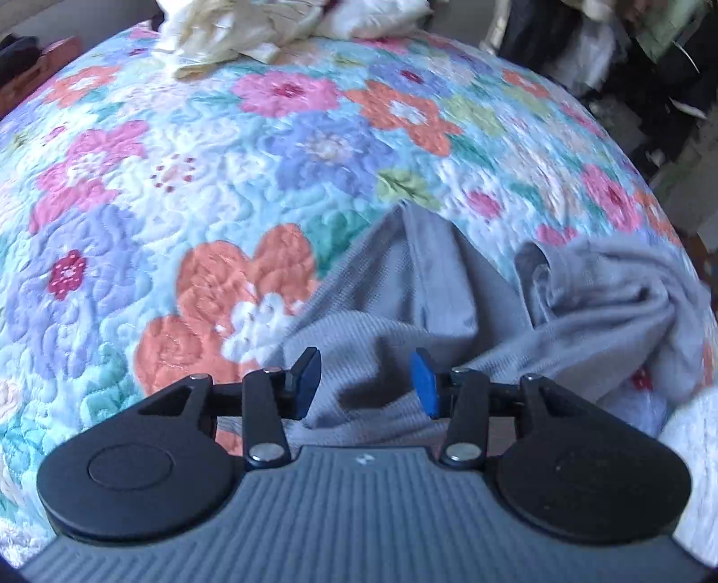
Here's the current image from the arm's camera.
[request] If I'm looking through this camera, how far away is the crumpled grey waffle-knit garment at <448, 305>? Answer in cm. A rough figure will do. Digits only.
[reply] 25
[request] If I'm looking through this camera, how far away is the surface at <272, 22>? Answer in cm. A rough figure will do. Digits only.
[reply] 49
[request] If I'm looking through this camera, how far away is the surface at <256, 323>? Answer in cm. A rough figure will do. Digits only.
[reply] 23
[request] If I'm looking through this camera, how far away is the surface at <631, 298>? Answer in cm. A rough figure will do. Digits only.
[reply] 23
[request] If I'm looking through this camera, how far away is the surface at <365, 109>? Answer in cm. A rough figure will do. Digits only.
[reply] 41
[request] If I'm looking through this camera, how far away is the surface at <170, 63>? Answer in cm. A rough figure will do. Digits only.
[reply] 38
